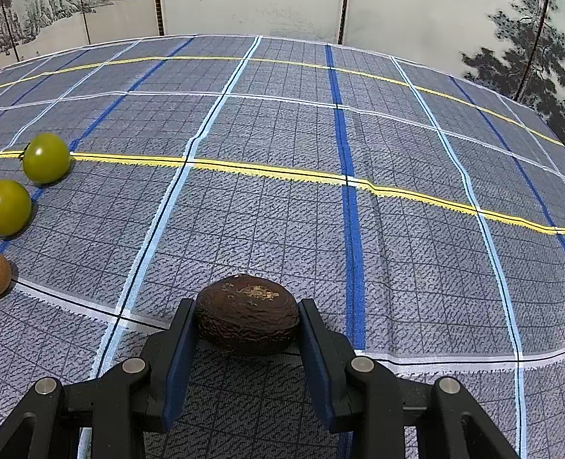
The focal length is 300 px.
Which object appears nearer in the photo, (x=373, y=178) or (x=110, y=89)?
(x=373, y=178)

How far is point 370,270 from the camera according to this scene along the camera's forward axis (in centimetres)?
14.7

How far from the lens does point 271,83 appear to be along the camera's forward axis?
0.913 ft

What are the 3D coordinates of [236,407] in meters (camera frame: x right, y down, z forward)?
(-0.016, 0.069, 0.101)

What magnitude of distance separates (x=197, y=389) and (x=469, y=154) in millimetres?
280

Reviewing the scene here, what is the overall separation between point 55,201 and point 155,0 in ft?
2.565

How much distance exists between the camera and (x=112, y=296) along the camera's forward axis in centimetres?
12.4

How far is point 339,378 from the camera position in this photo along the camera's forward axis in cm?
7.4

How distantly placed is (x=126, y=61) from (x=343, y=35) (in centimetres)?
56.6

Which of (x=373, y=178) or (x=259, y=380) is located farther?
(x=373, y=178)

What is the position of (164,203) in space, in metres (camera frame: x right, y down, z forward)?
(-0.068, -0.015, 0.164)

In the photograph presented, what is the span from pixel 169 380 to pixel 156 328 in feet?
0.182

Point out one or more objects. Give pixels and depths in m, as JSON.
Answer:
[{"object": "wrinkled dark-brown fruit", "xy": [247, 314], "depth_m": 0.101}, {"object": "blue plaid tablecloth", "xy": [396, 241], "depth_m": 0.161}]

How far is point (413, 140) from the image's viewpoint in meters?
0.234

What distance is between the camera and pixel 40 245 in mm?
135

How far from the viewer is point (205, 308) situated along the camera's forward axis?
4.10 inches

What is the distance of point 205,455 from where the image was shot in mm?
87

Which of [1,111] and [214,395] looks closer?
[214,395]
